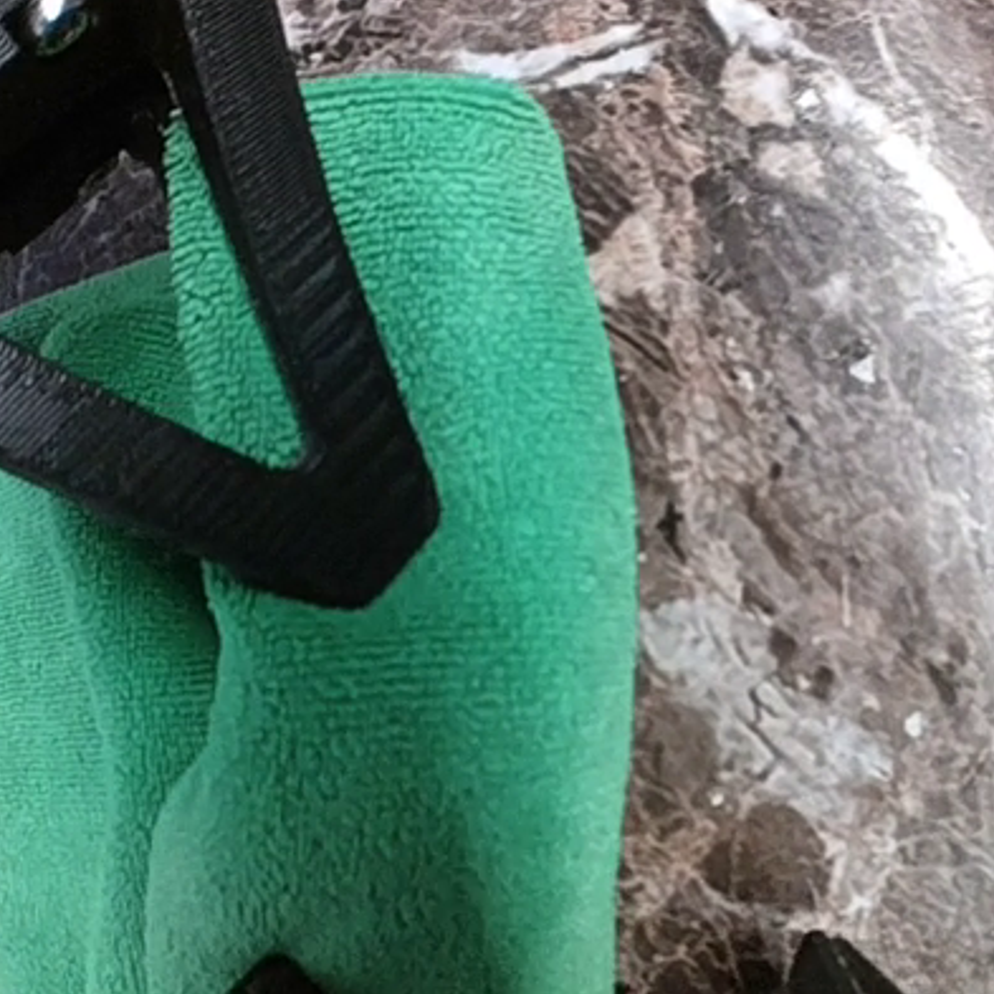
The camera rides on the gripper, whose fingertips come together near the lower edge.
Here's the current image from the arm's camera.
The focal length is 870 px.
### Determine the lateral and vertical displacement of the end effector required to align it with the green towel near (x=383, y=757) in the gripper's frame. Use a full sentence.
Move 1.8cm left and 3.3cm up to align with the green towel near (x=383, y=757).

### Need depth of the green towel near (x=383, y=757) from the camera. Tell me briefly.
The depth is 8.3cm.

